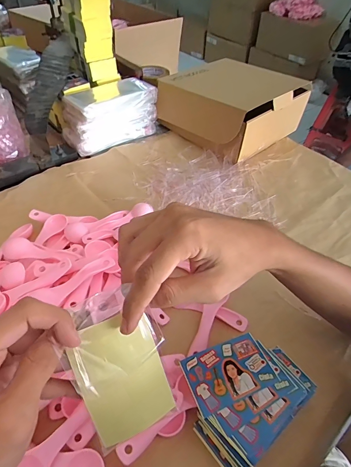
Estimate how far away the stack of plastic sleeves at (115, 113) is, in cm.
68.1
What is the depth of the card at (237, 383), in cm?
33.4
